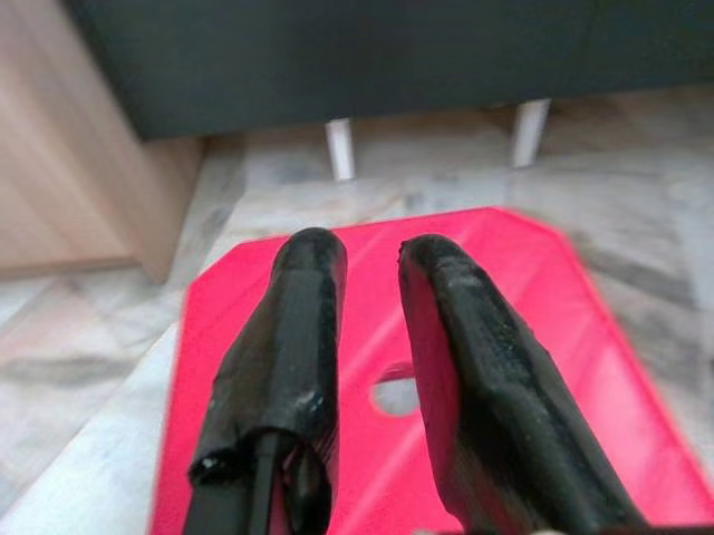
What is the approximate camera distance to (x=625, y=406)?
0.231m

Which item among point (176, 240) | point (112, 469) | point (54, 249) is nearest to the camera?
point (112, 469)

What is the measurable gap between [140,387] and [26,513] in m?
0.218

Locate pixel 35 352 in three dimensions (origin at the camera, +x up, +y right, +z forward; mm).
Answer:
(-166, -600, 841)

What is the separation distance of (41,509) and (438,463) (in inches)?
32.34

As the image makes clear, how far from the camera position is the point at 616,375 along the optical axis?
0.243 metres

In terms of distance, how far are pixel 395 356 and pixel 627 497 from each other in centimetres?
20.5

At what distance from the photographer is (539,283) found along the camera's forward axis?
0.289 m

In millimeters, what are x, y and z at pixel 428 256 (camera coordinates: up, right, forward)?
(1, 13, 79)

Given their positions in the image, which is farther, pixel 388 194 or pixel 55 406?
pixel 388 194

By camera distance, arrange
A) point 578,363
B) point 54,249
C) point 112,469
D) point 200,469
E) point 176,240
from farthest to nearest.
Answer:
point 176,240, point 54,249, point 112,469, point 578,363, point 200,469

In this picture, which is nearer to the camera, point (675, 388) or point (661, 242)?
point (675, 388)

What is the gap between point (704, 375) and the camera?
2.284 ft

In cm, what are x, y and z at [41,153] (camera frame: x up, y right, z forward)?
(16.2, -45.6, 65.3)

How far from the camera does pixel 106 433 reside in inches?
28.56

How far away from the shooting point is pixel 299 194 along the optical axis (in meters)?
1.047

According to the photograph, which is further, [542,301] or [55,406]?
[55,406]

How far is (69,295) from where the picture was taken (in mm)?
919

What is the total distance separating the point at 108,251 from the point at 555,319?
0.805 metres

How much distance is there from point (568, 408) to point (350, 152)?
3.215 feet

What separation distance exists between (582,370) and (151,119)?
2.719 feet

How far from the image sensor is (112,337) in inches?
33.25

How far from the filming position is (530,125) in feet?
3.050
